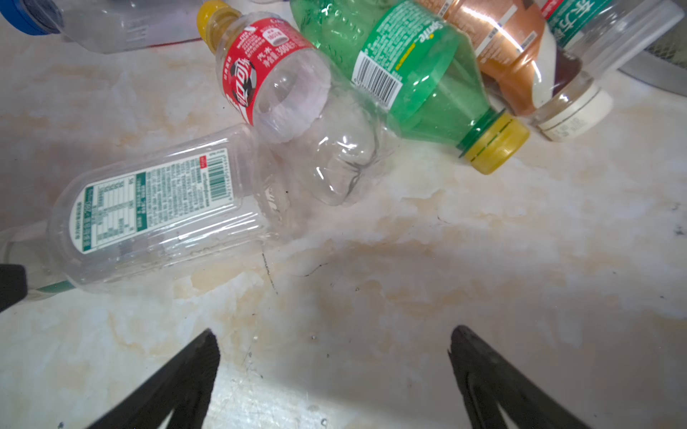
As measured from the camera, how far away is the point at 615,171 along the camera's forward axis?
157 millimetres

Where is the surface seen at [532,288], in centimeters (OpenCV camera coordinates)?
(11.8, 4.7, 14.2)

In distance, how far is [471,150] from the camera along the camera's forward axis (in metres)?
0.127

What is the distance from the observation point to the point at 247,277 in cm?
15.6

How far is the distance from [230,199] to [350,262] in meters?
0.082

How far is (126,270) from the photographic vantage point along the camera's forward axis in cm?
10.8

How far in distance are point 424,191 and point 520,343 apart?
97mm

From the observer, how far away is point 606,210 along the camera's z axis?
15.1cm

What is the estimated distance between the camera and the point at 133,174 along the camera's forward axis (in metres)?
0.115

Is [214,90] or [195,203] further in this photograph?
[214,90]

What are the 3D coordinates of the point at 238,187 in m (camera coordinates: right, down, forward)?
(-0.043, -0.007, 0.110)

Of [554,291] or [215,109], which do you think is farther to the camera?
[215,109]

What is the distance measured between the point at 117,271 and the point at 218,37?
0.460 feet

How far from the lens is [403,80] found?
0.124 metres

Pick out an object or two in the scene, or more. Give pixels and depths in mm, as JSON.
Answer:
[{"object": "white-and-green label", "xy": [156, 207], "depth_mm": 109}, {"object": "red-labelled bottle", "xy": [267, 74], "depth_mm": 125}]

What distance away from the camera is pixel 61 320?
15.7cm

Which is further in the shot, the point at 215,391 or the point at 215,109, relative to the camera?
the point at 215,109

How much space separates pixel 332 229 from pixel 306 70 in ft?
0.293
